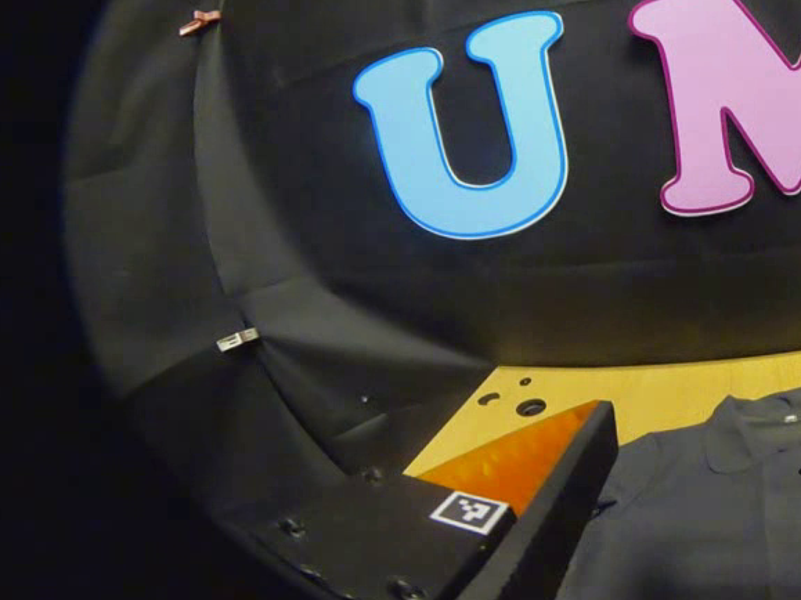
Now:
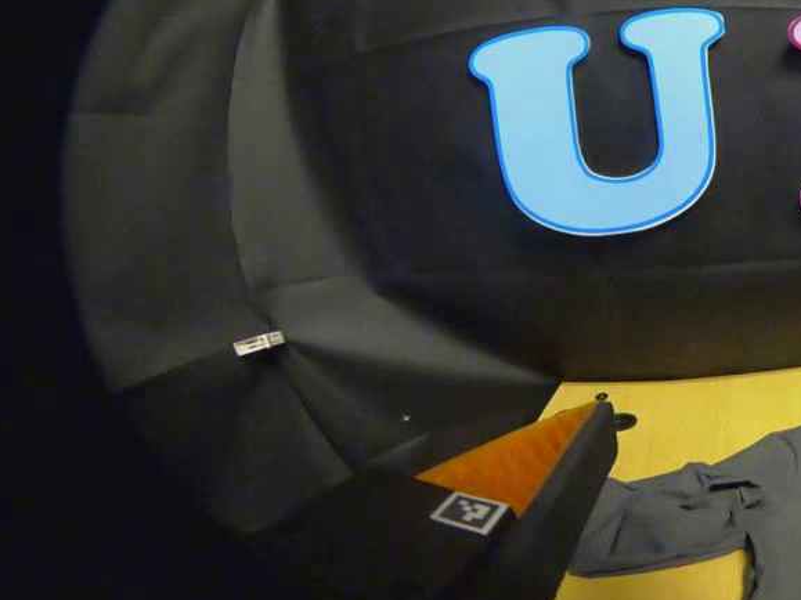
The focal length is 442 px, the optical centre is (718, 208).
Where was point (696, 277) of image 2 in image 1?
[575, 275]
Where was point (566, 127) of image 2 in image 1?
[433, 142]
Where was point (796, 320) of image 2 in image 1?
[687, 317]
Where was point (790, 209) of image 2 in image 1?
[654, 208]
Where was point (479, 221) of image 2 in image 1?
[391, 228]
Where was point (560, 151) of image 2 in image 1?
[432, 164]
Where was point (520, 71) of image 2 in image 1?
[391, 93]
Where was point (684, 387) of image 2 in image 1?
[603, 375]
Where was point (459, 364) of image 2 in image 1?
[403, 351]
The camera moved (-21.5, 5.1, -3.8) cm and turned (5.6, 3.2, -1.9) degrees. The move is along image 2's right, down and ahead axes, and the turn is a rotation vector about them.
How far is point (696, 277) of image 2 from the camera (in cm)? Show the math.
Match in image 1: (575, 275)
Lens distortion: too large to triangulate
Depth by eye ~ 62.6 cm
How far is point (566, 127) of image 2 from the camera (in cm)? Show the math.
Match in image 1: (433, 142)
Lens distortion: too large to triangulate
Depth by eye ~ 53.0 cm
